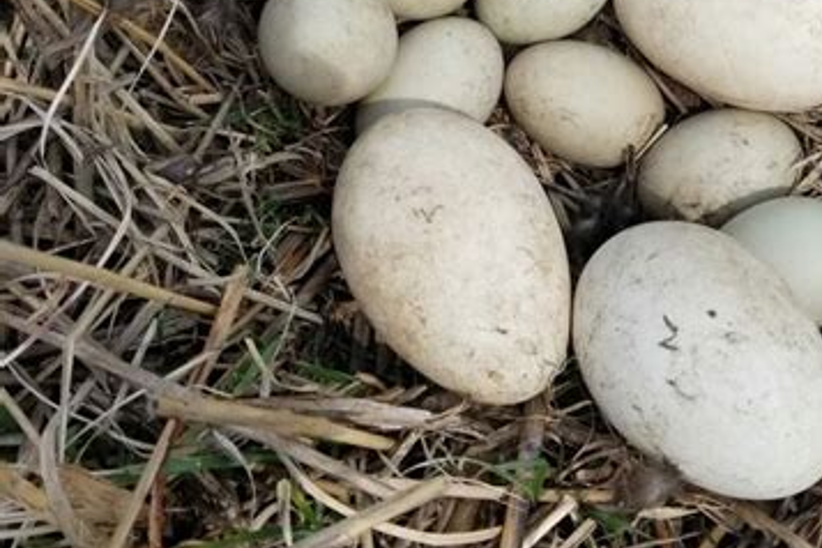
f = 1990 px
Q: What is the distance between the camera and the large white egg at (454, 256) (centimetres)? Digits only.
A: 68.3
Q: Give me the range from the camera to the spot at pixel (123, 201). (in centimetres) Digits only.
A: 68.1
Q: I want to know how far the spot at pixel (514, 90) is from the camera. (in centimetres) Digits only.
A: 77.7
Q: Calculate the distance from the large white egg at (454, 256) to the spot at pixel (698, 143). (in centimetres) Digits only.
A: 12.6
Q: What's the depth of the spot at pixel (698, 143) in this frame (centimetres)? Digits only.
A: 76.4
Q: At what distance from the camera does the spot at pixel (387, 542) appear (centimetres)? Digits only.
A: 66.6
